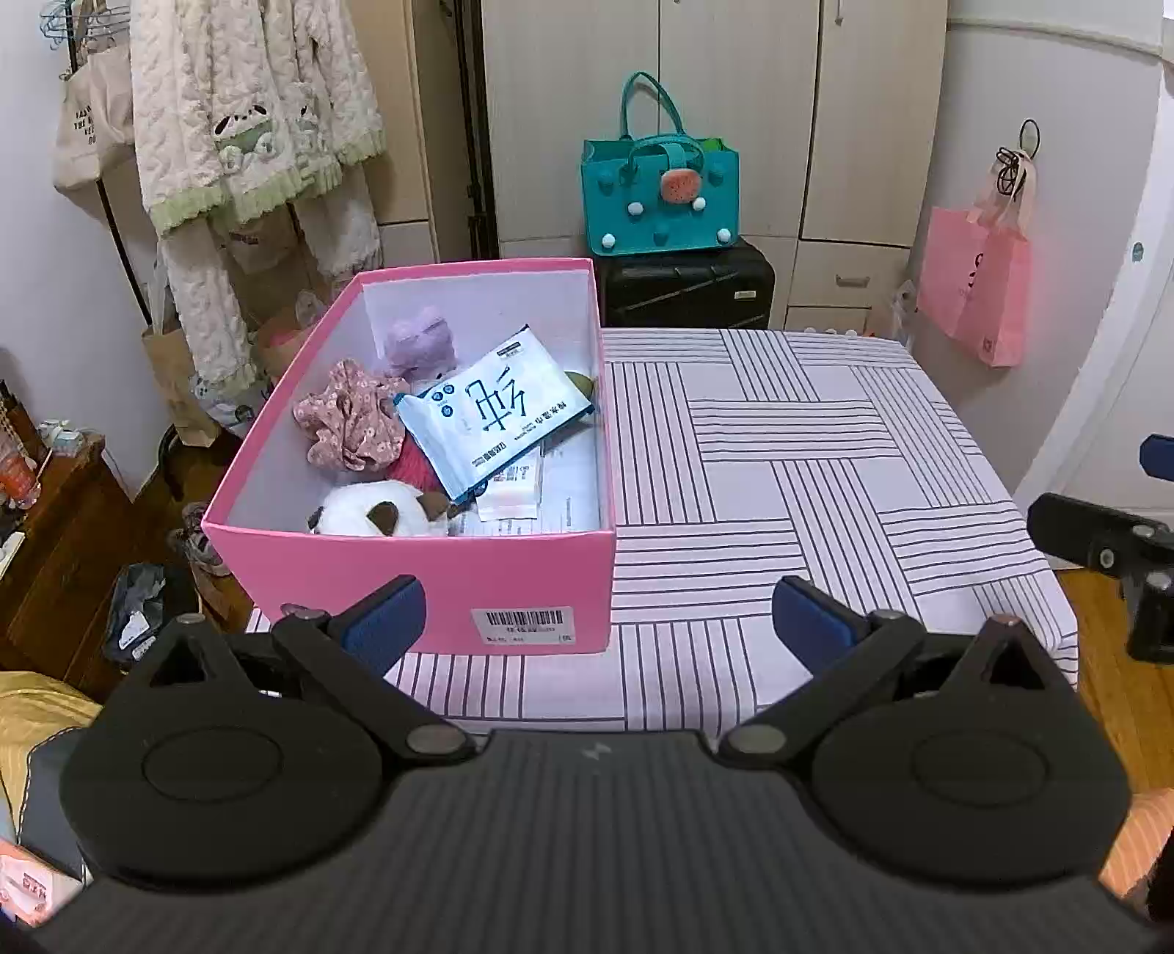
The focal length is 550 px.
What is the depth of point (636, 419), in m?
0.435
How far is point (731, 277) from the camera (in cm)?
96.9
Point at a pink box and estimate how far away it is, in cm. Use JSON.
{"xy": [486, 286], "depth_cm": 42.5}
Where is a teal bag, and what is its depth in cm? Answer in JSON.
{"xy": [654, 194], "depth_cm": 89.6}
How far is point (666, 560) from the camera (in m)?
0.334
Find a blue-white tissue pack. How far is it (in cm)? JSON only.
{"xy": [478, 419], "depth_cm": 35.6}
